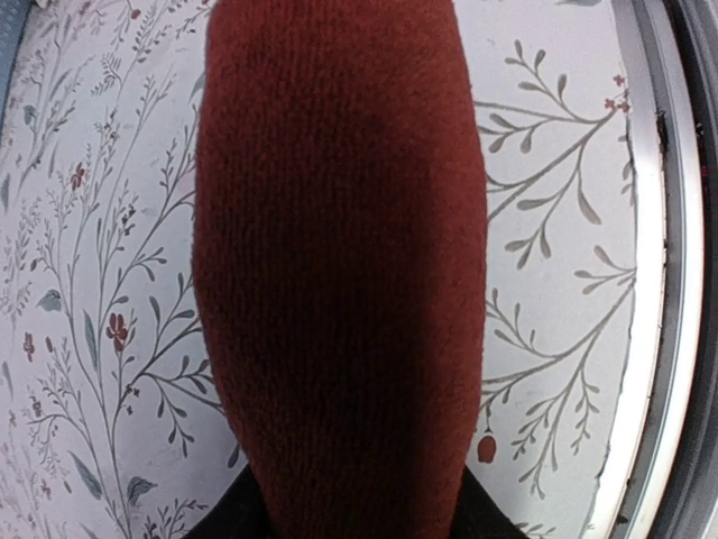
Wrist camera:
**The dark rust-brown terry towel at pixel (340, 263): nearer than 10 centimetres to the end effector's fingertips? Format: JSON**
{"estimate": true}

